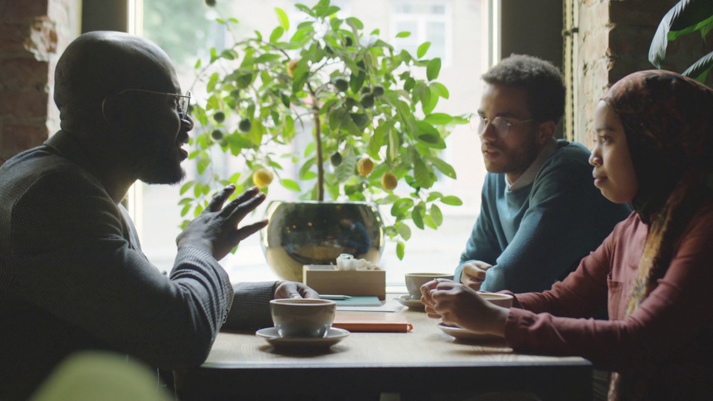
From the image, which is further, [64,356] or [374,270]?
[374,270]

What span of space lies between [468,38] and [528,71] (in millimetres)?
582

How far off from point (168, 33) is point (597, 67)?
150cm

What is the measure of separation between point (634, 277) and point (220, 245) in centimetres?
79

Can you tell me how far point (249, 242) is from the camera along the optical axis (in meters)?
2.41

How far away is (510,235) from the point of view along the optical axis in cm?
183

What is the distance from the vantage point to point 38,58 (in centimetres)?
184

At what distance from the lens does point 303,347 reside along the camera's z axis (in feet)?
3.29

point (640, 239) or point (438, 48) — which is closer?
point (640, 239)

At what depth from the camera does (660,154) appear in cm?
113

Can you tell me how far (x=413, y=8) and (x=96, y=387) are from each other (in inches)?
71.5

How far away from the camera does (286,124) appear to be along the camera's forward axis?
6.67 ft

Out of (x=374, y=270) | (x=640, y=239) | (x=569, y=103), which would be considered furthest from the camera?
(x=569, y=103)

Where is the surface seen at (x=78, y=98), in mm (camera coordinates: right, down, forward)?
(-526, -194, 1160)

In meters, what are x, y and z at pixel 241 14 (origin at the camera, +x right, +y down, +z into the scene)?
(-0.43, -0.69, 2.29)

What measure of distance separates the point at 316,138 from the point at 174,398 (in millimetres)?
1026

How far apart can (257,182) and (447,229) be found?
788mm

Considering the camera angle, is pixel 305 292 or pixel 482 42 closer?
pixel 305 292

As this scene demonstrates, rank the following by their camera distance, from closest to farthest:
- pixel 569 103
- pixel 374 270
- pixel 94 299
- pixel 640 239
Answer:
pixel 94 299 → pixel 640 239 → pixel 374 270 → pixel 569 103

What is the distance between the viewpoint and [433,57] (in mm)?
1974

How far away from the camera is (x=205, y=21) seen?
89.8 inches

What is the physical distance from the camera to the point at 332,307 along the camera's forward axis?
105 cm

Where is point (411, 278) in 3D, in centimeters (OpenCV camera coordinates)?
(14, 19, 151)
